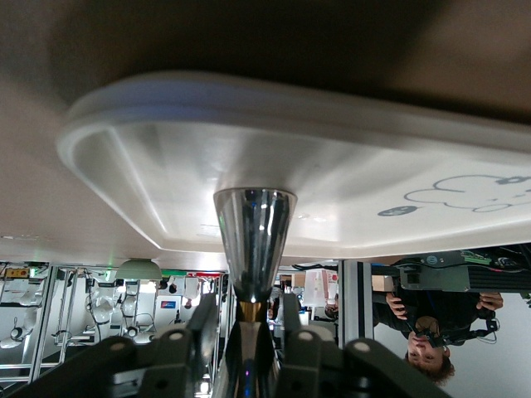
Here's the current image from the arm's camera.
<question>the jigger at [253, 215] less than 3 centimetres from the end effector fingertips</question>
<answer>no</answer>
